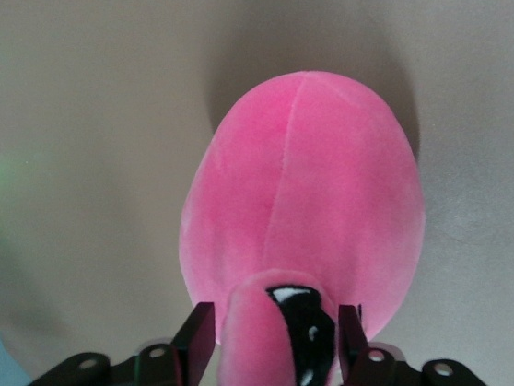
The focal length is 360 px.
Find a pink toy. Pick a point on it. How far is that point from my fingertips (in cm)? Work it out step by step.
Where the fingertips would meet: at (275, 336), depth ≈ 16.4 cm
Pink toy: at (304, 211), depth ≈ 15.1 cm
Ahead = object depth - fingertip depth = 15.1 - 16.4 = -1.3 cm
Right of the fingertips ≈ 1.3 cm
Down from the fingertips ≈ -5.8 cm
Distance = √(ahead² + right² + down²) = √((-1.3)² + 1.3² + (-5.8)²) = 6.1 cm
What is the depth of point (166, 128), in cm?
29.3
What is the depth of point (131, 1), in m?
0.245
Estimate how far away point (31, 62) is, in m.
0.303
